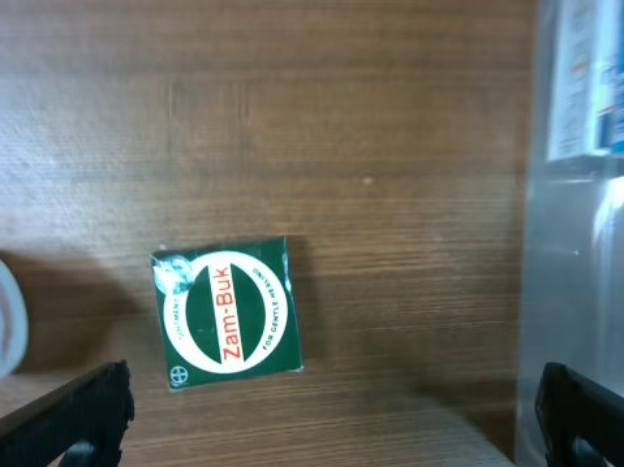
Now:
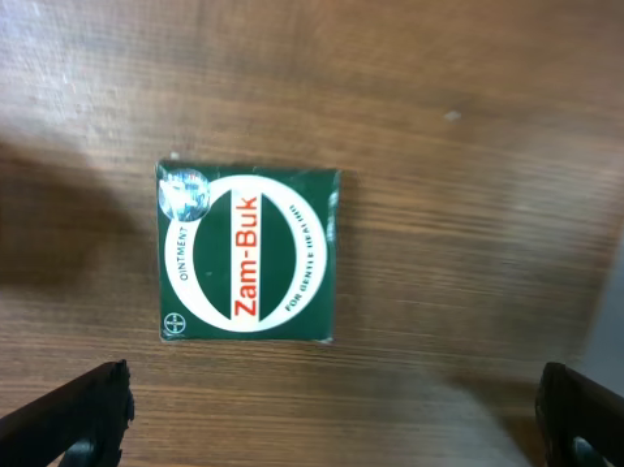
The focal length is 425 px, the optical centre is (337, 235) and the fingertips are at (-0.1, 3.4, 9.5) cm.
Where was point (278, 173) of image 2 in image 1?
[240, 247]
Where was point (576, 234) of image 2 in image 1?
[487, 252]
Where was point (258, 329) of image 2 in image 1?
[244, 368]
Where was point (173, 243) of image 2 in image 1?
[170, 312]
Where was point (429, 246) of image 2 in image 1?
[372, 282]
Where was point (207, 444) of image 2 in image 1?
out of view
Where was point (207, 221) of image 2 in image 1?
[193, 291]
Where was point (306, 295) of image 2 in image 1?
[277, 335]
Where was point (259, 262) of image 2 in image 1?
[237, 315]
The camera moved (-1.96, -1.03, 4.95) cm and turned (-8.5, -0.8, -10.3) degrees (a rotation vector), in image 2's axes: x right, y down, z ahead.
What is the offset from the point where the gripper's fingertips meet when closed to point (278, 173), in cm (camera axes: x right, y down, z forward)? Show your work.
Same point in image 1: (240, 247)
Lens distortion: small
With the camera's turn undone = (240, 247) rotated by (8.5, 0.8, 10.3) degrees = (250, 167)
Parallax in x = 250 - 278 = -28 px
Pixels from centre = 250 - 337 = -87 px
Depth = (focal length * move right - pixels from centre * move ahead) / parallax = (425 * (-1.96) - (-87) * 4.95) / (-28) = (-833 - (-430.65)) / (-28) = -402.35 / (-28) = 14.4 cm
Right of the camera = (x - centre x) * depth / focal length = (278 - 337) * 14.4 / 425 = -2.0 cm
Down from the camera = (y - centre y) * depth / focal length = (173 - 235) * 14.4 / 425 = -2.1 cm
From the fingertips = (right, down, depth) - fingertips = (-2.0, -2.1, 14.4) - (-0.1, 3.4, 9.5) = (-1.9, -5.5, 4.9) cm
Between the fingers? no
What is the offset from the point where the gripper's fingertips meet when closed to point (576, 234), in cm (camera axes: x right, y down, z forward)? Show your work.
Same point in image 1: (487, 252)
Lens distortion: small
With the camera's turn undone = (487, 252) rotated by (8.5, 0.8, 10.3) degrees = (494, 216)
Parallax in x = 494 - 576 = -82 px
Pixels from centre = 494 - 337 = 157 px
Depth = (focal length * move right - pixels from centre * move ahead) / parallax = (425 * (-1.96) - 157 * 4.95) / (-82) = (-833 - 777.15) / (-82) = -1610.15 / (-82) = 19.6 cm
Right of the camera = (x - centre x) * depth / focal length = (576 - 337) * 19.6 / 425 = 11.0 cm
Down from the camera = (y - centre y) * depth / focal length = (234 - 235) * 19.6 / 425 = 0.0 cm
From the fingertips = (right, down, depth) - fingertips = (11.0, 0.0, 19.6) - (-0.1, 3.4, 9.5) = (11.1, -3.4, 10.1) cm
Between the fingers? no
